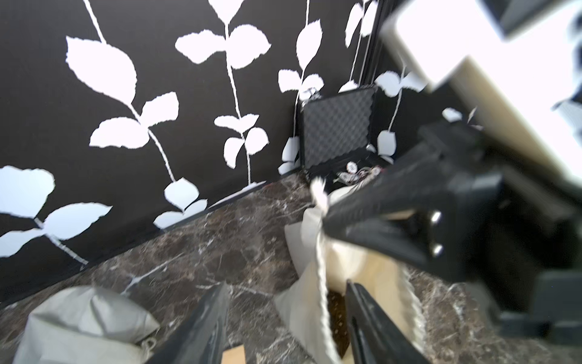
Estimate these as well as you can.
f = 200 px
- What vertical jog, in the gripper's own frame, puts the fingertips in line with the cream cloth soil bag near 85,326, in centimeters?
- down: 23 centimeters
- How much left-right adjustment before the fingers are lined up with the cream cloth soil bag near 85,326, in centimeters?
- left: 29 centimeters
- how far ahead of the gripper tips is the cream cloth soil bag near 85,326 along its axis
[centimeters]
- around 11 centimeters
